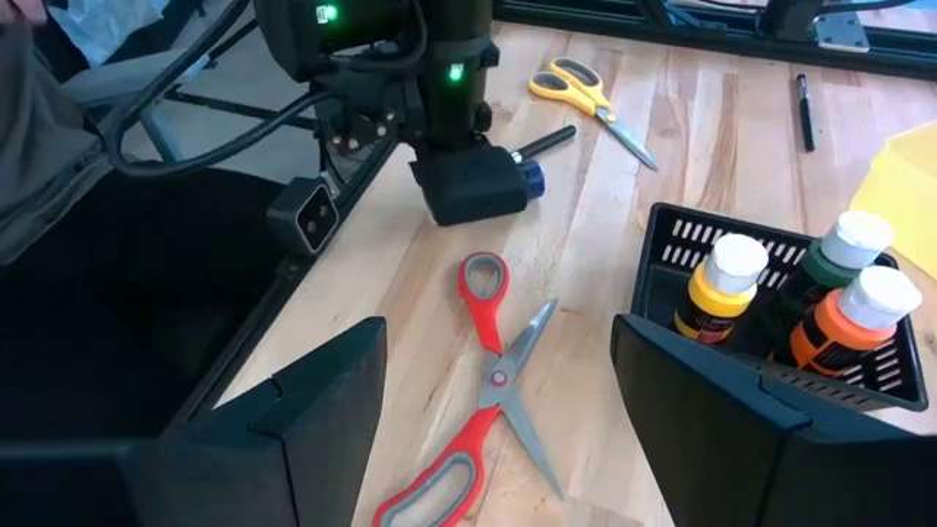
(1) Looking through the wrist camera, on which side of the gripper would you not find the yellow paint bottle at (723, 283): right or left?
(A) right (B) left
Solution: (B)
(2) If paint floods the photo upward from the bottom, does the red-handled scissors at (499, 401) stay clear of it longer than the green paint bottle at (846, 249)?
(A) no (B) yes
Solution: (A)
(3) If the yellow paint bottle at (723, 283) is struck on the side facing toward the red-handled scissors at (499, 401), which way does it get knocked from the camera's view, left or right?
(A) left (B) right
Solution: (B)
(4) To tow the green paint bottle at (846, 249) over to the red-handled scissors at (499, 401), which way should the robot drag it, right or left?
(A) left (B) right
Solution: (A)
